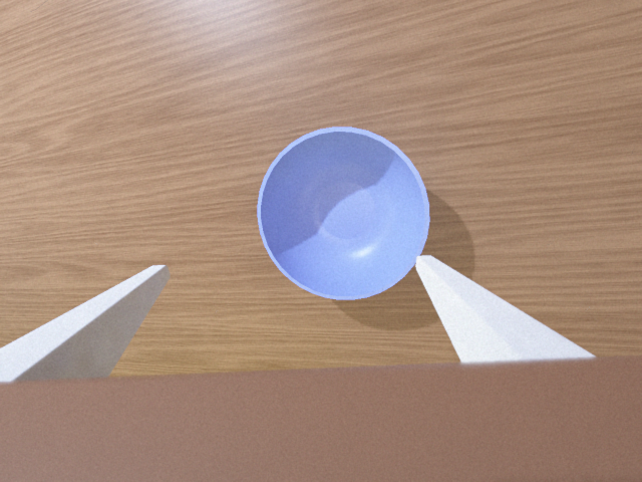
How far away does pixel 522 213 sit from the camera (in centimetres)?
21.2

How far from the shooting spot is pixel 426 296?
247 millimetres

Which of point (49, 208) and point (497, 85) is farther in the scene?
point (49, 208)

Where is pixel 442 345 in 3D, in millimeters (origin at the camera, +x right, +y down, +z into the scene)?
(111, 96, 255)

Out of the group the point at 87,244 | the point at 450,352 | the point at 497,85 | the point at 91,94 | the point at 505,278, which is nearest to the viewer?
the point at 497,85

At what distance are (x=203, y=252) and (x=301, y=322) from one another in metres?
0.128

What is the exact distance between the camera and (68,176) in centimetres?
31.6

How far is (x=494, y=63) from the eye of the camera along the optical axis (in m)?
0.193

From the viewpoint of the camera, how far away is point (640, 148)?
0.608 feet

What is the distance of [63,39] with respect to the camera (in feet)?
0.897

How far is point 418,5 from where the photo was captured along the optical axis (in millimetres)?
196

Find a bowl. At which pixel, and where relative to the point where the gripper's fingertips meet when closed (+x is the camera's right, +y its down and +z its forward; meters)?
[343, 213], offset (0.031, -0.034, 0.129)

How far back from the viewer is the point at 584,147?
0.193 metres

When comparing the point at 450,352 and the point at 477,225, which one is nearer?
the point at 477,225

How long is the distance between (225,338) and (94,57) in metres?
0.313

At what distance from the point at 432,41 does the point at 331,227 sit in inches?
6.15

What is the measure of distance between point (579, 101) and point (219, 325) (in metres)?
0.368

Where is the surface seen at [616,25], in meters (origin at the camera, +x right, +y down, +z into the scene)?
(0.184, -0.134, 0.173)
